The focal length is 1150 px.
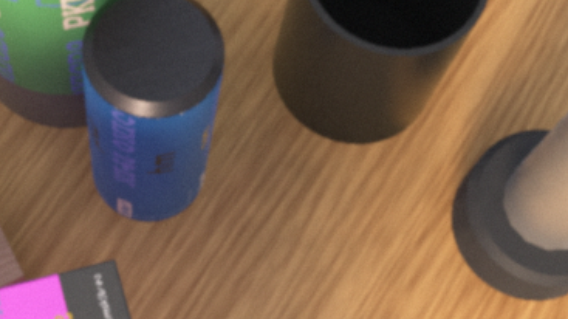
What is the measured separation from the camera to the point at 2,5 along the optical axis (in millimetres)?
438

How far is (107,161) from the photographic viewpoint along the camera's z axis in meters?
0.47

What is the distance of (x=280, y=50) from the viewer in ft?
1.78

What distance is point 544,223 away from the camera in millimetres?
495

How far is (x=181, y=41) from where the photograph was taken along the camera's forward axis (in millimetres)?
422

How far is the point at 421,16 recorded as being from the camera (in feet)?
1.87
